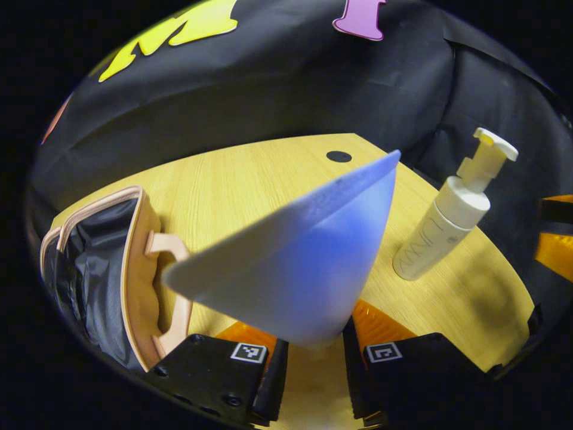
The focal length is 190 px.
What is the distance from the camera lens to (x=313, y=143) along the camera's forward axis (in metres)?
0.41

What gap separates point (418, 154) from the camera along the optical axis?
0.49m

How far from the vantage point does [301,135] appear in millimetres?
443

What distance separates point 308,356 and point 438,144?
0.69 meters

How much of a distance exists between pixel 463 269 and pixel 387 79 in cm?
52.3

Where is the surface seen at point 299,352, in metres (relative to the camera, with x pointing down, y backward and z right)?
(0.133, -0.125, 0.005)

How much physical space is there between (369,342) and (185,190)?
338 millimetres

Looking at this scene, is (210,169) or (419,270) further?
(210,169)

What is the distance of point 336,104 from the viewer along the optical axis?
0.39m

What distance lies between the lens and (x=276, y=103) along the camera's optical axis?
358mm

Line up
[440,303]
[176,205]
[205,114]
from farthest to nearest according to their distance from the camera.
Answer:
[205,114], [176,205], [440,303]

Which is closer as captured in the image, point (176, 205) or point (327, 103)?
point (176, 205)

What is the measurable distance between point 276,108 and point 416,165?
1.639 ft

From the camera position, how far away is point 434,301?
5.58 inches

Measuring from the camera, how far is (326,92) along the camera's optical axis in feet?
1.18

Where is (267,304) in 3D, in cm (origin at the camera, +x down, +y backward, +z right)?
(3.8, -6.5, -0.9)

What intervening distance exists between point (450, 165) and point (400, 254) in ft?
2.03

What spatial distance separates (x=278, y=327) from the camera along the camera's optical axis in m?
0.07

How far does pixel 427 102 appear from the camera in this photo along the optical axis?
33.9cm

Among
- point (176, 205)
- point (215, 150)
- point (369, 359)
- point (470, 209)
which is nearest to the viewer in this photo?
point (369, 359)

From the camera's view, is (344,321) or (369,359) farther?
(344,321)

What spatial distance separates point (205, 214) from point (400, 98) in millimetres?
555

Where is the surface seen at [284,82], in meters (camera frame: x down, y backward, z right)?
(-0.319, -0.318, -0.021)
